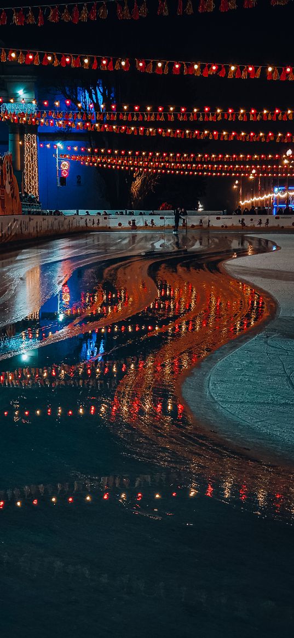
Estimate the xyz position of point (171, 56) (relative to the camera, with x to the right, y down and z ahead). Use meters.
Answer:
(2.73, -29.02, 77.88)

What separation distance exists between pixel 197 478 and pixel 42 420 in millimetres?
1721

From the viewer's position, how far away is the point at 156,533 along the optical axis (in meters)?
3.60

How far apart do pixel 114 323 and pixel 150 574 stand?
7.52m

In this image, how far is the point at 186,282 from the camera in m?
16.5

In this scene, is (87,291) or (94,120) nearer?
(87,291)

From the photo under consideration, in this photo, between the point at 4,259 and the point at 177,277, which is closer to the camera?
the point at 177,277

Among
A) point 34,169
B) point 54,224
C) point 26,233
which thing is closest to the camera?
point 26,233

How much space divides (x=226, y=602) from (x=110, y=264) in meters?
18.8

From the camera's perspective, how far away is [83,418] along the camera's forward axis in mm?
5762

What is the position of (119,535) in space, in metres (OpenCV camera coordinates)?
(-0.14, 1.10, 3.56)

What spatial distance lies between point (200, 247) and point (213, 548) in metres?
27.1

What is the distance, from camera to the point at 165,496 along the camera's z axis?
4.12m

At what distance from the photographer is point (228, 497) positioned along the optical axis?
13.6 feet

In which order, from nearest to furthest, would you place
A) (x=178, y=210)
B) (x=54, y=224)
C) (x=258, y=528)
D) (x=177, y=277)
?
(x=258, y=528)
(x=177, y=277)
(x=54, y=224)
(x=178, y=210)

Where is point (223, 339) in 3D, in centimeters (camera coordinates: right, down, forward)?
(101, 27, 930)

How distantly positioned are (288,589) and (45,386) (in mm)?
4140

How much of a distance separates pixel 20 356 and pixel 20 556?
5035 millimetres

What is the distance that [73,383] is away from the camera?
22.9ft

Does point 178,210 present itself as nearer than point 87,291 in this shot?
No

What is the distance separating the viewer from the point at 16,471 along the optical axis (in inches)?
177

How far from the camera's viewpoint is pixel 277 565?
327cm

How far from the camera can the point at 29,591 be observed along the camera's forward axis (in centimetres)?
297
